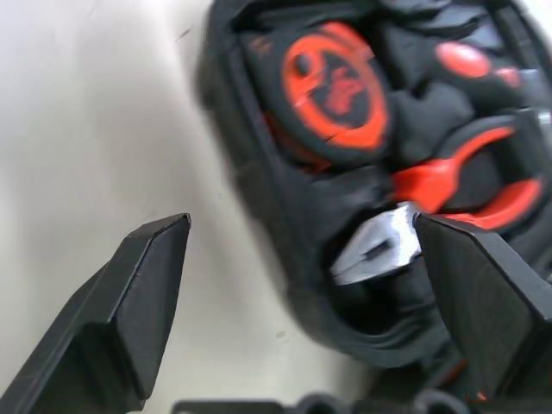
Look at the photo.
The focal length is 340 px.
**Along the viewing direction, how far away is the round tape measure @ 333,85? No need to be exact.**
The depth of the round tape measure @ 333,85 is 12cm.

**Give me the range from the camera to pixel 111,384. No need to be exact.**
As far as I can tell, pixel 111,384 is 6cm from the camera.

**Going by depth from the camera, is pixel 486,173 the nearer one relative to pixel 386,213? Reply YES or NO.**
NO

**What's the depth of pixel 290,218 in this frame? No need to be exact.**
The camera depth at pixel 290,218 is 11cm.

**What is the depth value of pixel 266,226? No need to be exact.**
From the lens, pixel 266,226 is about 12cm away.

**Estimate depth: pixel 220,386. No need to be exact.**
The depth of pixel 220,386 is 11cm.

